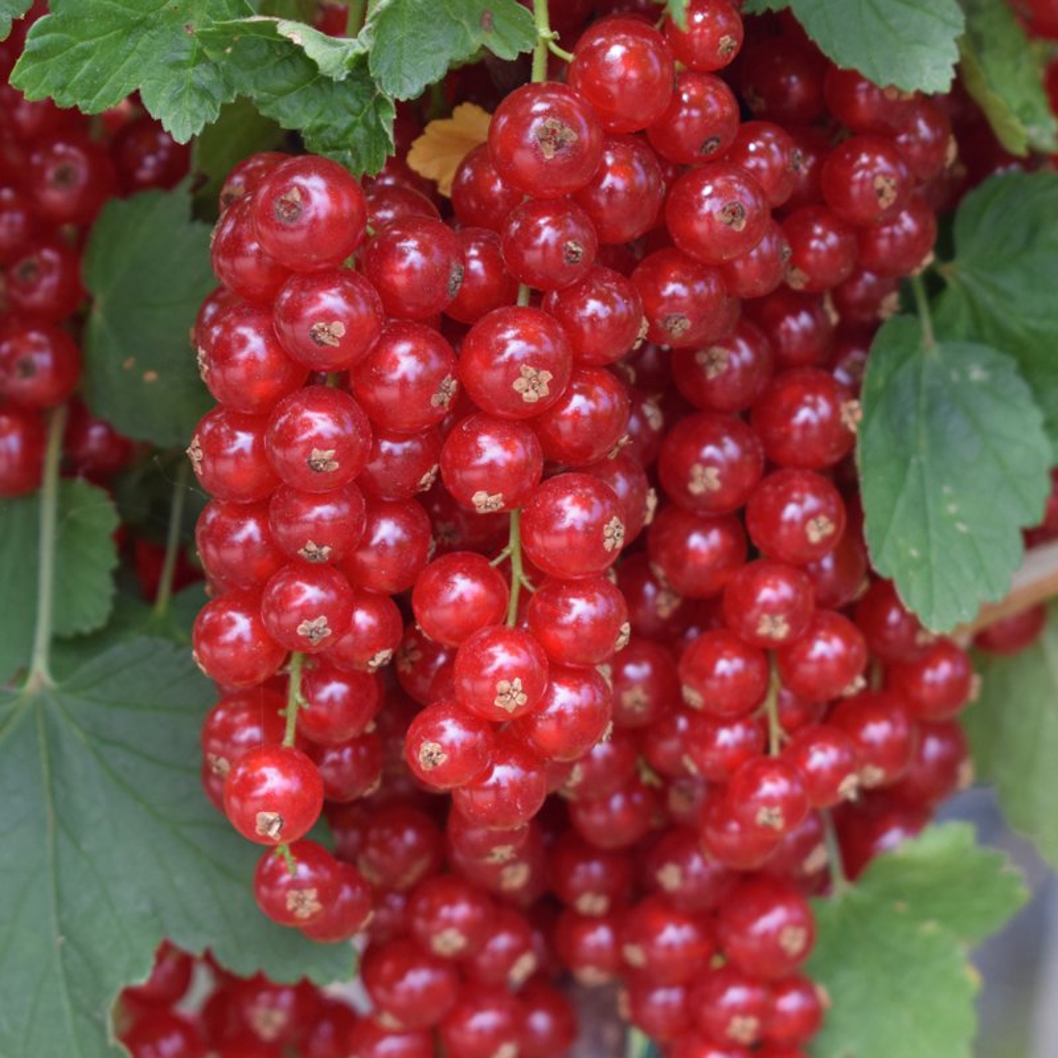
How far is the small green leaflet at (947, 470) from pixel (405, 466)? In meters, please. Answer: 0.062 meters
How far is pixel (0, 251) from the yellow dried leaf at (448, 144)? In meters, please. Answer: 0.055 meters
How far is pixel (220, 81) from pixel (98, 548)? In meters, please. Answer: 0.061 meters
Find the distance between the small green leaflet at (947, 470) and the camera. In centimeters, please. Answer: 19.7 centimeters
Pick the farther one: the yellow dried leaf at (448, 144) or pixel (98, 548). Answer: pixel (98, 548)
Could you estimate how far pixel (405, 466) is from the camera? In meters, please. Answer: 0.165 meters
